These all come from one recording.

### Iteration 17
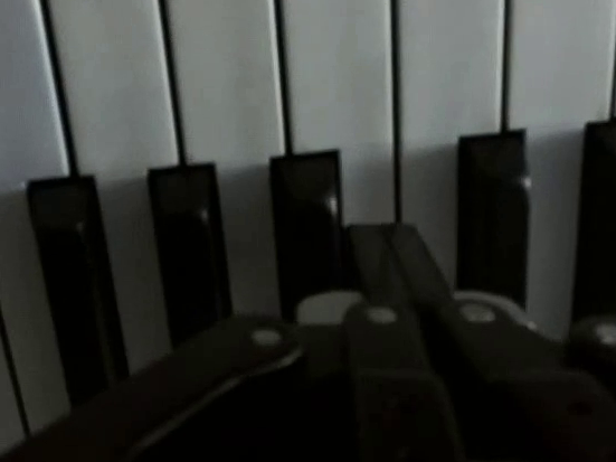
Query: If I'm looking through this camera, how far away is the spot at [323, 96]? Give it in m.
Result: 0.177 meters
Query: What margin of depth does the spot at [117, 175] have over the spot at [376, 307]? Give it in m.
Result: 0.047 meters
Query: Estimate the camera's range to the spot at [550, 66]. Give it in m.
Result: 0.180 meters

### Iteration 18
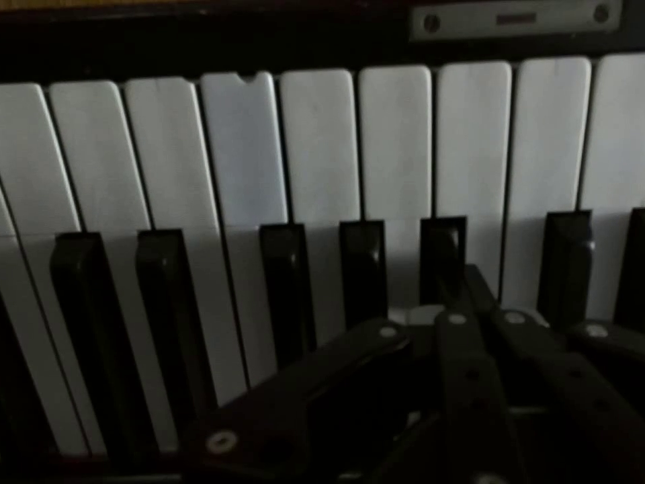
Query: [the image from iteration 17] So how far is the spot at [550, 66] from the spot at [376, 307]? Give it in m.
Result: 0.079 meters
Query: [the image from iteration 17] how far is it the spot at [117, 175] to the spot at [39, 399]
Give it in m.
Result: 0.064 meters

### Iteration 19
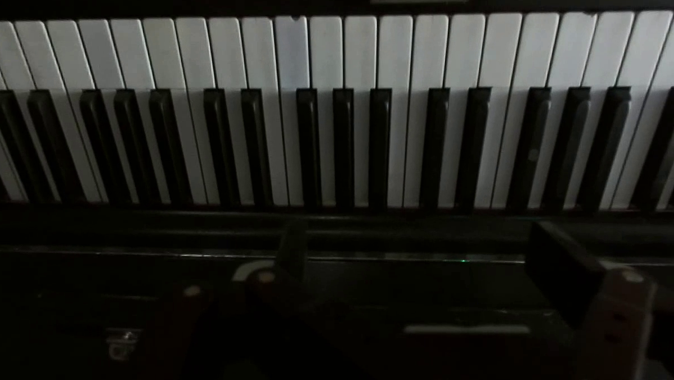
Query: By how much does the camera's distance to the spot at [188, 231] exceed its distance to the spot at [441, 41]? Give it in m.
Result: 0.051 meters
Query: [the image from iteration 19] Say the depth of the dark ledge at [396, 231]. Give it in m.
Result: 0.323 meters
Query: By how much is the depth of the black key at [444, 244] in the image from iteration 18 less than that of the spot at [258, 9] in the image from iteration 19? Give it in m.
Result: 0.136 meters
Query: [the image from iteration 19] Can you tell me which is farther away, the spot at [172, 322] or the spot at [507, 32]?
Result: the spot at [507, 32]
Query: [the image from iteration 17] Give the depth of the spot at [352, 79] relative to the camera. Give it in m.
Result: 0.176 meters
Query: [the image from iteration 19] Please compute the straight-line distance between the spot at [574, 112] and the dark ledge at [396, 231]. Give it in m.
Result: 0.152 meters
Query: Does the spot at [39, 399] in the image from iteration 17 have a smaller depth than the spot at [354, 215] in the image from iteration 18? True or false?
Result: false
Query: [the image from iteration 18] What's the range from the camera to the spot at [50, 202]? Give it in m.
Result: 0.172 meters
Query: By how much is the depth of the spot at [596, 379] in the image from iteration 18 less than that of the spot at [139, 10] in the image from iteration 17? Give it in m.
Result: 0.073 meters
